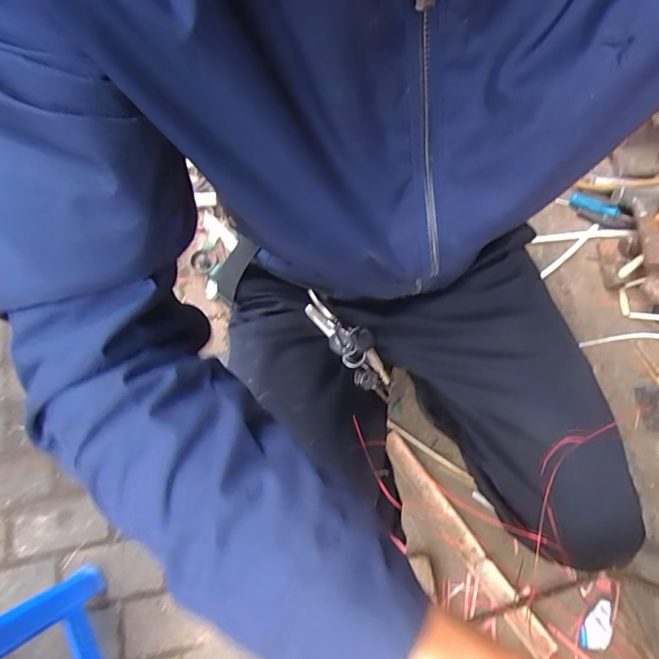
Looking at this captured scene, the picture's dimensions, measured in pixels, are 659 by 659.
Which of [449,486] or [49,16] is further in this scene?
[449,486]

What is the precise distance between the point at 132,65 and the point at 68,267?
89 mm

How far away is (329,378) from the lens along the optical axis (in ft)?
1.548

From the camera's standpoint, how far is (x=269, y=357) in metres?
0.464

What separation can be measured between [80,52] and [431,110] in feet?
0.525

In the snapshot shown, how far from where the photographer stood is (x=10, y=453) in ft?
3.601

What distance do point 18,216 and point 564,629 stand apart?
0.997 meters

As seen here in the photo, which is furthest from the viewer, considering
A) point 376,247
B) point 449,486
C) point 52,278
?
point 449,486

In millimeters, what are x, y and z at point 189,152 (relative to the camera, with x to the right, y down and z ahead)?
(-68, -86, 204)

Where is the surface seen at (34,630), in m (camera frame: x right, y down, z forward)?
(-0.556, 0.567, 0.787)

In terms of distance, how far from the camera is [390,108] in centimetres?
21.1

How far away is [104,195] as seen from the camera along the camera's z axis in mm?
177

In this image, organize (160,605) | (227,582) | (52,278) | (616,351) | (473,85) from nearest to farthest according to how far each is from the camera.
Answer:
(227,582) < (52,278) < (473,85) < (616,351) < (160,605)

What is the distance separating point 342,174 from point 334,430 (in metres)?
0.281

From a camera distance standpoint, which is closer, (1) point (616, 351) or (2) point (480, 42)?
(2) point (480, 42)

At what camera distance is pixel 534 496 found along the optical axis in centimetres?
42.4

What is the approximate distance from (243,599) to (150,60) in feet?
0.682

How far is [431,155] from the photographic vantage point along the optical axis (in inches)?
9.34

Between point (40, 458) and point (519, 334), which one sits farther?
point (40, 458)

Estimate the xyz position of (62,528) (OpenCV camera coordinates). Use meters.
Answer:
(-0.667, 0.497, 1.045)

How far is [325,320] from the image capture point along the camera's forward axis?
0.491 metres

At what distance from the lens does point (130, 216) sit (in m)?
0.185

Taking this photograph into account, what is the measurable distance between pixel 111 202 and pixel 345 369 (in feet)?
1.146
